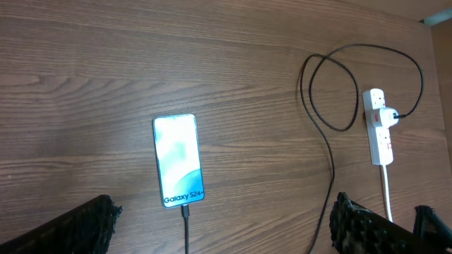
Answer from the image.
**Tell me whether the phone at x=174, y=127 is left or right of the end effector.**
left

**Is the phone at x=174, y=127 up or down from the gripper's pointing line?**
down

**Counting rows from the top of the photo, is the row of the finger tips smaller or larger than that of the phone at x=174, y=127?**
larger

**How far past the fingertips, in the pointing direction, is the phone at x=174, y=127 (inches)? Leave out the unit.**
11.6

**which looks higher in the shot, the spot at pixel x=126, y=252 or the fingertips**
the fingertips

